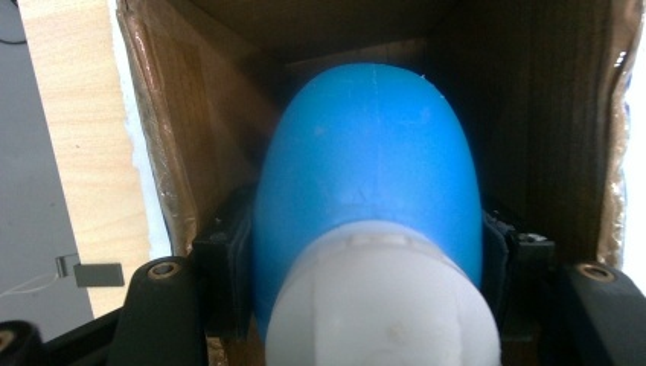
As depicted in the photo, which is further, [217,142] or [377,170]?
[217,142]

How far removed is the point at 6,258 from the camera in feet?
3.413

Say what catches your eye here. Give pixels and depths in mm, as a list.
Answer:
- open cardboard box (206, 153): 96 mm
- blue-and-white bottle (369, 200): 75 mm

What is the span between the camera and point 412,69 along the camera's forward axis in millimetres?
217

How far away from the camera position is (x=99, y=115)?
10.52 inches

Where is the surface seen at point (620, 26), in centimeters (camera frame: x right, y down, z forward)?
(5.8, -3.0, 6.4)

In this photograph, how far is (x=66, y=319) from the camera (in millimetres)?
1061

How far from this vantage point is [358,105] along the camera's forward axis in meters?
0.082

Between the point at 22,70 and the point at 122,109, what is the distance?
1.007 m

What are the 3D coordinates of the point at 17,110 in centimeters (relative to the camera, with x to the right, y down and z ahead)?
(-89.3, -21.3, 96.0)

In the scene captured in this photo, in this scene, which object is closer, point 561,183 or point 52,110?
point 561,183

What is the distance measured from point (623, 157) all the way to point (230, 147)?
9.2 centimetres

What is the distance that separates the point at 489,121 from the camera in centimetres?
12.6

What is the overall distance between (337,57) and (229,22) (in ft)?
0.372

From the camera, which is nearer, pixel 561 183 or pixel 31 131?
pixel 561 183

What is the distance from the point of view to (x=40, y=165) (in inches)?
38.58

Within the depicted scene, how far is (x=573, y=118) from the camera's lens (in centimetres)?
7.9

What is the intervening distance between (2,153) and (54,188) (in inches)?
7.27
